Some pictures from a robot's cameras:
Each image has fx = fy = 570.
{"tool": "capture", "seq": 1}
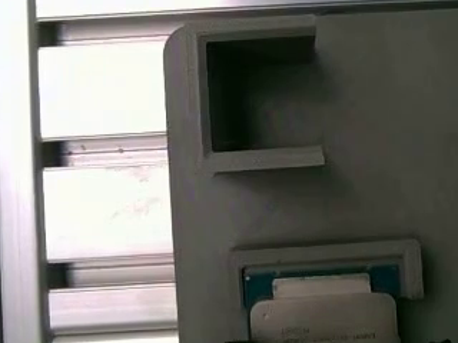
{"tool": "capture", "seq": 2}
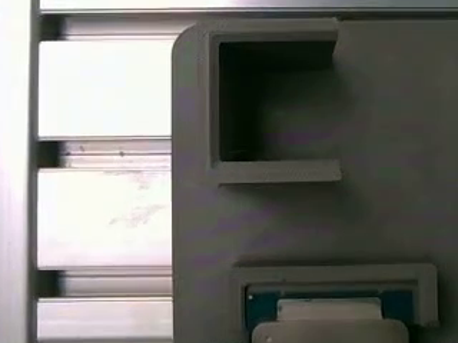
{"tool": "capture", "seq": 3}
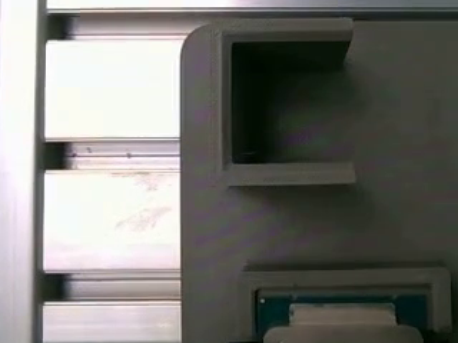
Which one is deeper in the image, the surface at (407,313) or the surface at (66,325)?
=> surface at (66,325)
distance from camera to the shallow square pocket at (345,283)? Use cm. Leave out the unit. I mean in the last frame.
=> 16
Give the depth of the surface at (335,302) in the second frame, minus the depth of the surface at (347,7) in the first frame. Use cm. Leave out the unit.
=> -3
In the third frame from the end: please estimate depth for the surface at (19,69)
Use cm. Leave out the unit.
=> 20
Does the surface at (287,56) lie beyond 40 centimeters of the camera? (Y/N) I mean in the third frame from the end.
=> N.
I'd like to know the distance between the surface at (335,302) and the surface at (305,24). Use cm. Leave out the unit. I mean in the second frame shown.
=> 8
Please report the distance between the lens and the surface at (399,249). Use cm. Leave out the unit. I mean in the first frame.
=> 17
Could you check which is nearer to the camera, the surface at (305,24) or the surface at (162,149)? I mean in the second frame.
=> surface at (305,24)
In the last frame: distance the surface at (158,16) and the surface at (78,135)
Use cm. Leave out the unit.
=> 4
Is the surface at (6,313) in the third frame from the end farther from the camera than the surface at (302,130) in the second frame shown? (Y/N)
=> Y.
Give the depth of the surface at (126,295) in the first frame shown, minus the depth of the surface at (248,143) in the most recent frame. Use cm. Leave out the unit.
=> 4
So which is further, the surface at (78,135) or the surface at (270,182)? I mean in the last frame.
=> surface at (78,135)
